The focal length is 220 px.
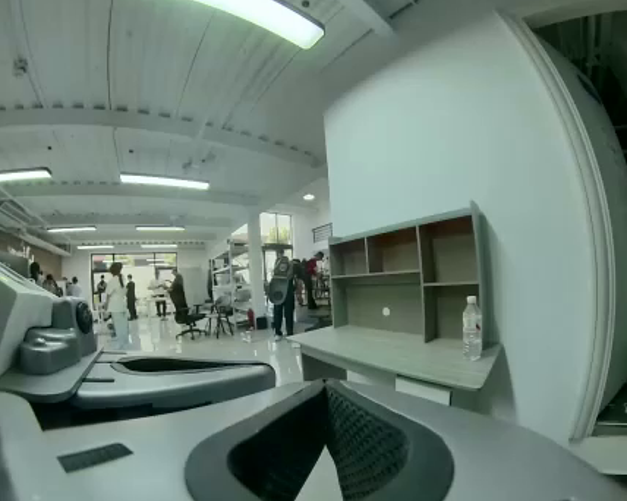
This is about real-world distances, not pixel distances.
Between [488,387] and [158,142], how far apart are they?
3.676 m

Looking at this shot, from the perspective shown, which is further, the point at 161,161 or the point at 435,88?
the point at 161,161

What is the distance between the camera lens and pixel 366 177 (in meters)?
1.272

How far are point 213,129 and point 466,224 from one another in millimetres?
2677

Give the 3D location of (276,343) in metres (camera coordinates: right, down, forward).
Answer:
(-0.578, 1.390, 3.135)

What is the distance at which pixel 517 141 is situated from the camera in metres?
0.653

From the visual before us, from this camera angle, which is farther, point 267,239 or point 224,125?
point 267,239

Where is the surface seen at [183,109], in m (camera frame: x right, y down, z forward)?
(-1.336, -1.476, 1.961)

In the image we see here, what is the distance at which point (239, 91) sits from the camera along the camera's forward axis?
1.885 metres

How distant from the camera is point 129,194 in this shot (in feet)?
9.995

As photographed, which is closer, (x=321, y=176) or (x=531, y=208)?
(x=531, y=208)

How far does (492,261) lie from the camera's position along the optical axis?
74.7 centimetres

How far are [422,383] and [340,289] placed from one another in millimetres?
851

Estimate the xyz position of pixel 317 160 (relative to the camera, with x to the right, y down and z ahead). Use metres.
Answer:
(0.044, -1.318, 3.165)

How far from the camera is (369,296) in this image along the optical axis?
4.109 ft

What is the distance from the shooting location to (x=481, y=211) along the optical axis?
788mm

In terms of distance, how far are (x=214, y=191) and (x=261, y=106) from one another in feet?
7.313

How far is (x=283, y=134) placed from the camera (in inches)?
103.54

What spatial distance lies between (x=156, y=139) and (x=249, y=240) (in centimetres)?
241.2

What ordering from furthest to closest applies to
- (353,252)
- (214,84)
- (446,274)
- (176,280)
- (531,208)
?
(176,280) > (214,84) > (353,252) > (446,274) > (531,208)

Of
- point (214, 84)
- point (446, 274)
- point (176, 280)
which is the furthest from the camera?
point (176, 280)

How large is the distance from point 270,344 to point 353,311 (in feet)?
7.209

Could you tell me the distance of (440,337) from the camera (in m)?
0.890
